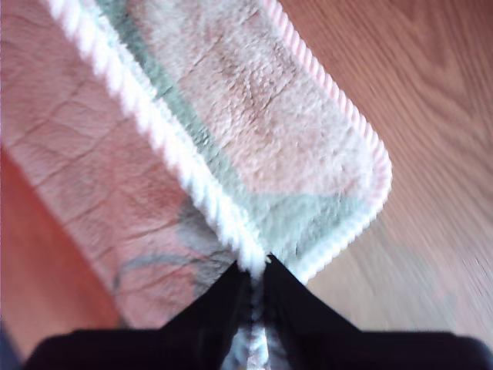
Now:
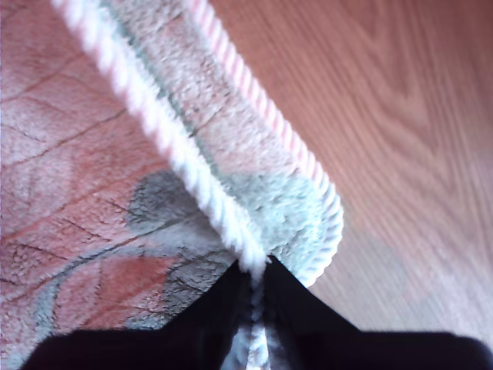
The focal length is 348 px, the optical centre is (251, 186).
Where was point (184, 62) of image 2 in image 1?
[261, 47]
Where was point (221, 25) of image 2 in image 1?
[287, 16]
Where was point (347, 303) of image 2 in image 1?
[396, 243]
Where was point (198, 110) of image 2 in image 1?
[273, 83]
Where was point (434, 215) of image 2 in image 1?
[473, 170]
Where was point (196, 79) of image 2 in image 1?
[270, 60]
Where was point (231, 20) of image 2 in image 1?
[295, 14]
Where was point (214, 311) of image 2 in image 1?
on the gripper
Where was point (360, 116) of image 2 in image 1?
[404, 86]
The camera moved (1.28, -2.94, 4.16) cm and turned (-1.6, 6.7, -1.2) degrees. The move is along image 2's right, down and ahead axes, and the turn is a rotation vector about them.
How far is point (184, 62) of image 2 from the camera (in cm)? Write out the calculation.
Same point in image 1: (261, 47)
Lens distortion: small
Without the rotation = (261, 47) rotated by (1.6, -6.7, 1.2) degrees = (223, 35)
Shift in x = 223 - 184 = 39 px
Pixels from centre = 223 - 251 = -28 px
Depth = (focal length * move right - pixels from centre * move ahead) / shift = (348 * 1.28 - (-28) * 4.16) / 39 = (445.44 - (-116.48)) / 39 = 561.92 / 39 = 14.4 cm
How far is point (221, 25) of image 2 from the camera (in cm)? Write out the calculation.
Same point in image 1: (287, 16)
Lens distortion: small
Without the rotation = (287, 16) rotated by (1.6, -6.7, 1.2) degrees = (250, 5)
Shift in x = 250 - 221 = 29 px
Pixels from centre = 250 - 251 = -1 px
Depth = (focal length * move right - pixels from centre * move ahead) / shift = (348 * 1.28 - (-1) * 4.16) / 29 = (445.44 - (-4.16)) / 29 = 449.6 / 29 = 15.5 cm
